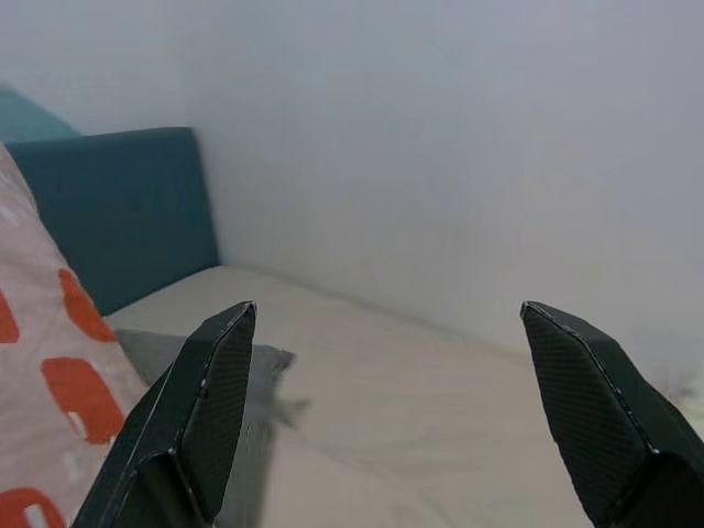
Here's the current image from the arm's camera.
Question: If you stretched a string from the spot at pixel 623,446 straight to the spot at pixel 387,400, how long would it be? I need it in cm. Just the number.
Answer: 72.1

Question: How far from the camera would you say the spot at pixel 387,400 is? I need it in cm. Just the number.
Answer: 75.9

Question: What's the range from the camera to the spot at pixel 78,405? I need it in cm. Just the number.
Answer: 22.8

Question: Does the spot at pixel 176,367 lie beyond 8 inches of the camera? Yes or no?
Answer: no

